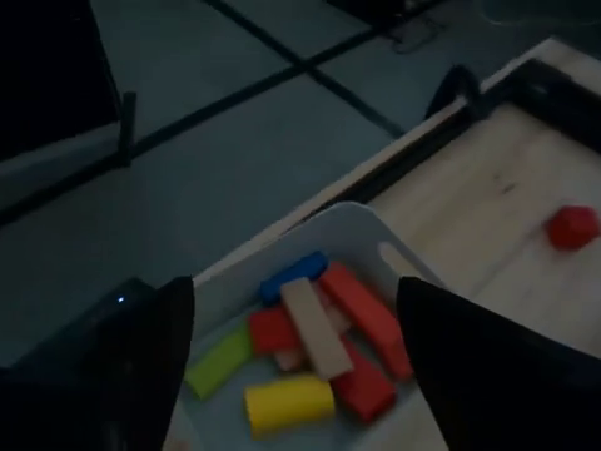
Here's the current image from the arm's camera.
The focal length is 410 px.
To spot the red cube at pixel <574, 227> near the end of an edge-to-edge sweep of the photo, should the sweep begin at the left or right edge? Left
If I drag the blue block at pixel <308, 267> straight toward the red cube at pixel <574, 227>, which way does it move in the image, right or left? Right
